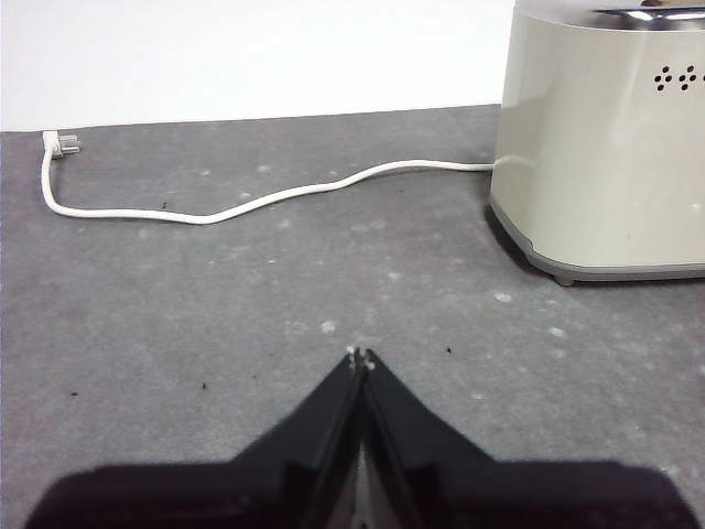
Input: In three-dimensional space, how far apart are pixel (469, 217) and pixel (73, 349)? (in cm) Use a full sentence.
Output: The straight-line distance between pixel (469, 217) and pixel (73, 349) is 32.6 centimeters.
Input: How far does the camera sit from pixel (565, 260)? (in cm) Use a full sentence.
Output: Pixel (565, 260) is at a depth of 34.1 centimeters.
Input: Pixel (396, 17) is it farther from camera than pixel (2, 411)? (Y/N)
Output: Y
Input: What depth would a depth sensor at the camera report for pixel (31, 356)? (in cm) Use a full sentence.
Output: Pixel (31, 356) lies at roughly 31.3 centimeters from the camera.
Input: Measure pixel (2, 411) to pixel (120, 368), straight line. (in cm) Use a full sentence.
Output: The straight-line distance between pixel (2, 411) and pixel (120, 368) is 6.2 centimeters.
Input: Which is more close to camera, pixel (120, 368) or pixel (469, 217)? Use a full sentence.
Output: Between pixel (120, 368) and pixel (469, 217), the one more in the foreground is pixel (120, 368).
